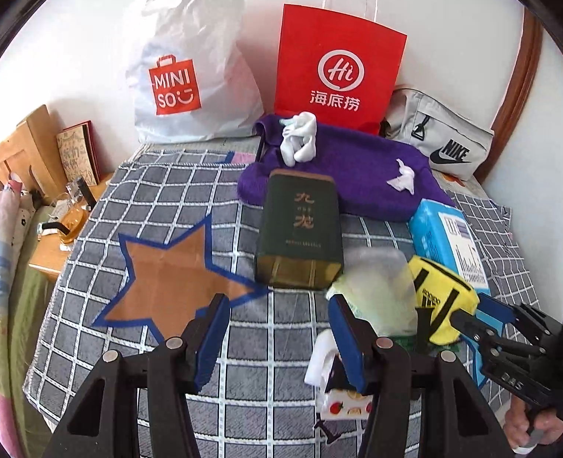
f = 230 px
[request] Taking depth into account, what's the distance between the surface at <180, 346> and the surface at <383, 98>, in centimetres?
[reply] 48.4 centimetres
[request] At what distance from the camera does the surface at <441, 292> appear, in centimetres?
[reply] 19.0 centimetres
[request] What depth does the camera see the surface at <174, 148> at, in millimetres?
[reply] 368 millimetres
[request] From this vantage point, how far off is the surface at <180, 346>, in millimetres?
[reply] 69 millimetres
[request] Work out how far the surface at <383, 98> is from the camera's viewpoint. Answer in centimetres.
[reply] 36.4 centimetres
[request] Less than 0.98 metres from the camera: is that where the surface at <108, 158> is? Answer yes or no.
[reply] yes
